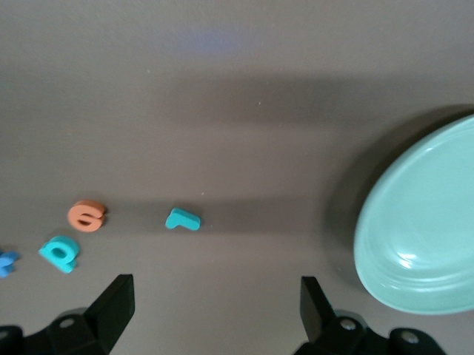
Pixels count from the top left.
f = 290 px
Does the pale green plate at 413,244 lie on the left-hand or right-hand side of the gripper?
Right, judging by the image.
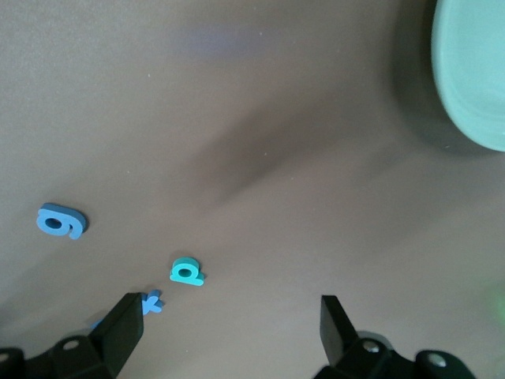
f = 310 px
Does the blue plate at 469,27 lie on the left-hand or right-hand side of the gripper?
Right, judging by the image.
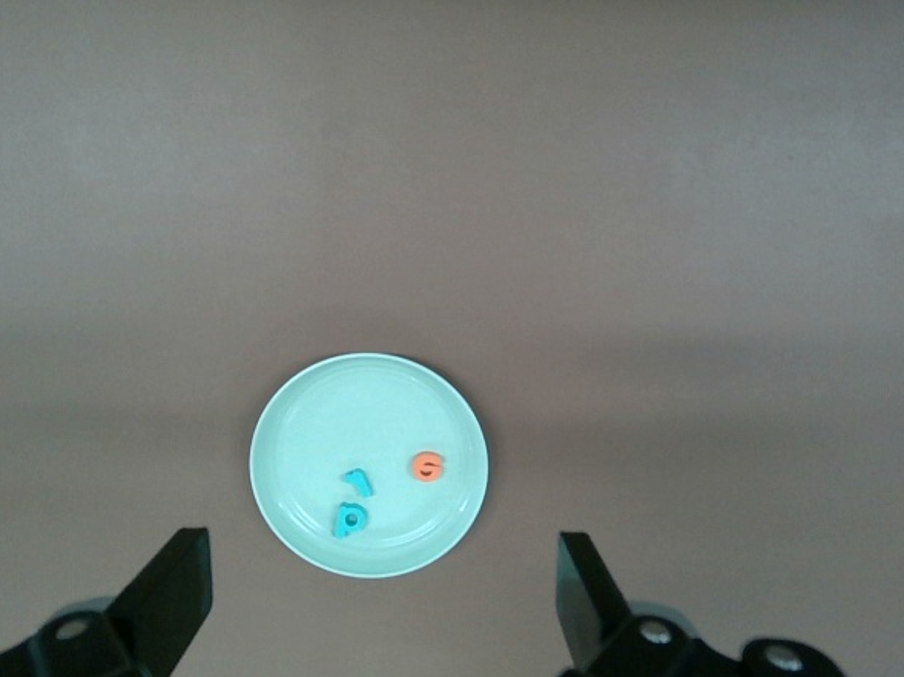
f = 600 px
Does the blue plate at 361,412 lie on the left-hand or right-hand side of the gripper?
Left, judging by the image.
